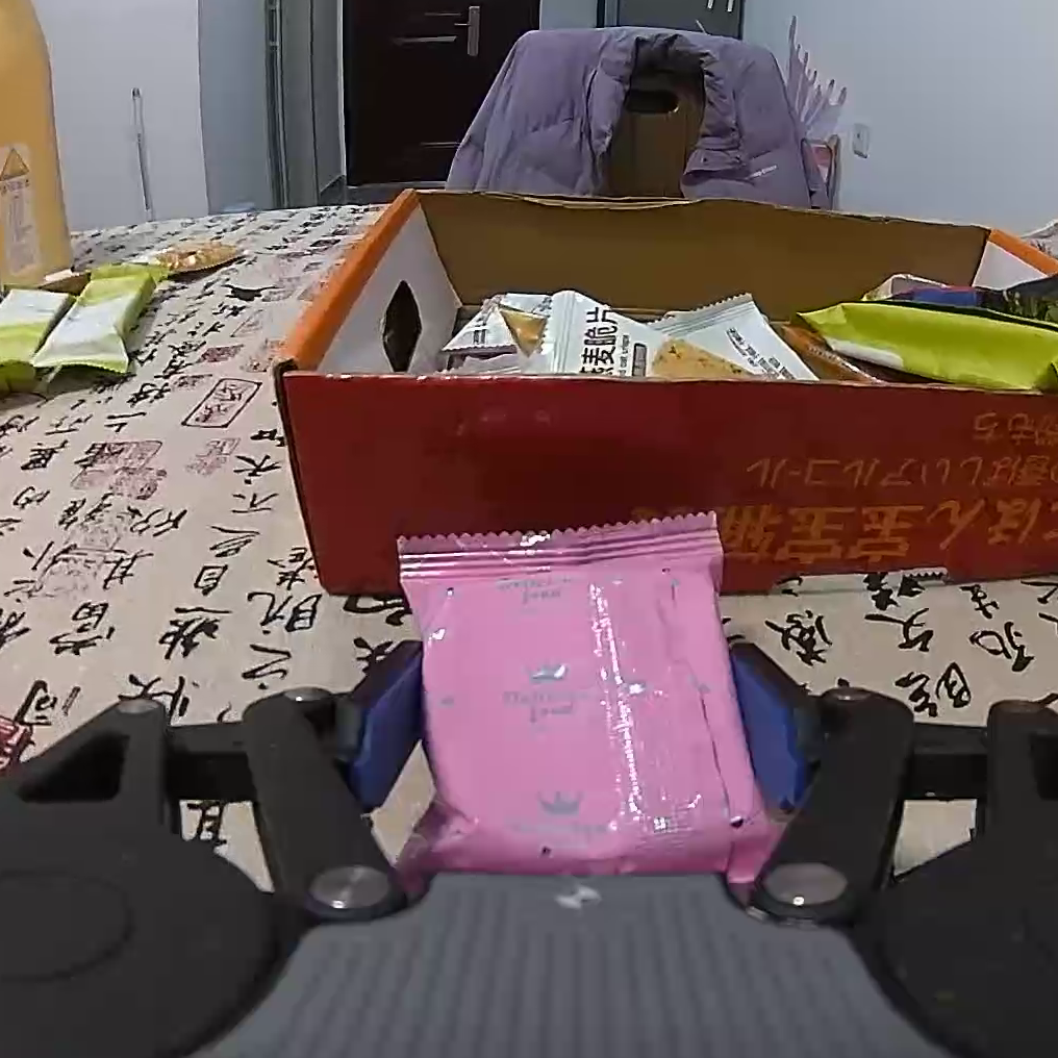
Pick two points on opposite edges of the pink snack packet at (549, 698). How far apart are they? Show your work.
Physical size ≈ 5.7 cm
Edge pixels: (424, 701), (736, 696)
Size in pixels = √((736 − 424)² + (701 − 696)²) = 312 px
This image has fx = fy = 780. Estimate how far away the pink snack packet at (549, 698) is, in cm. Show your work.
Distance = focal length × physical size ÷ size in pixels = 780 × 5.7 ÷ 312 = 14.2 cm
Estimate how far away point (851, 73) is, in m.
1.850
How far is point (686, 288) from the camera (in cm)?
40.6
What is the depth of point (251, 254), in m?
0.525
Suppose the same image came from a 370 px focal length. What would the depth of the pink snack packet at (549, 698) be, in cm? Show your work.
Distance = focal length × physical size ÷ size in pixels = 370 × 5.7 ÷ 312 = 6.8 cm
